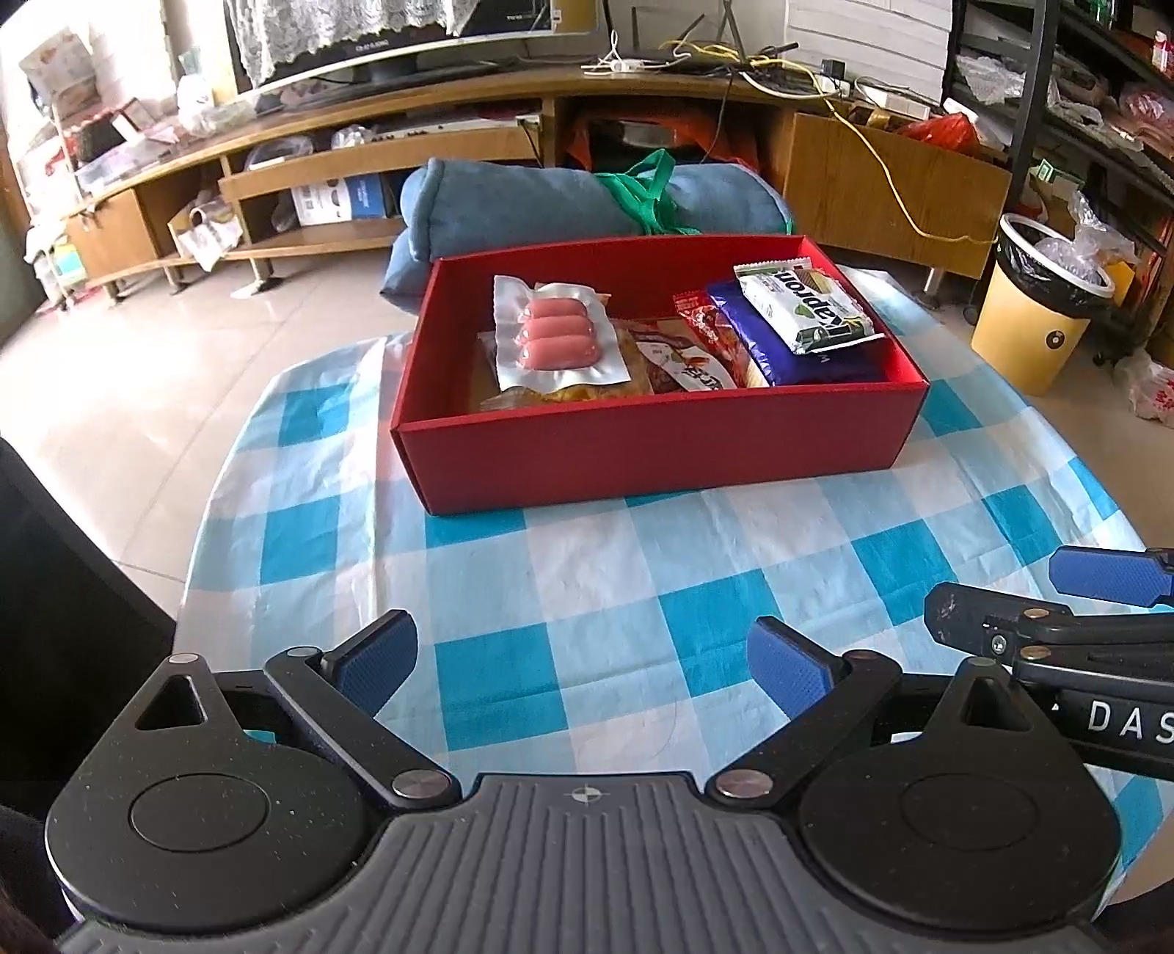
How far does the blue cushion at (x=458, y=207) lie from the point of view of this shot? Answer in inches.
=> 15
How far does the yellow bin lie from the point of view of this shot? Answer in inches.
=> 28
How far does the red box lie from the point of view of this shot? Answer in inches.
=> 11
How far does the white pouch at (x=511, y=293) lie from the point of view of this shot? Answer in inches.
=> 12
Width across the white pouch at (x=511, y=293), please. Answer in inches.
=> 3
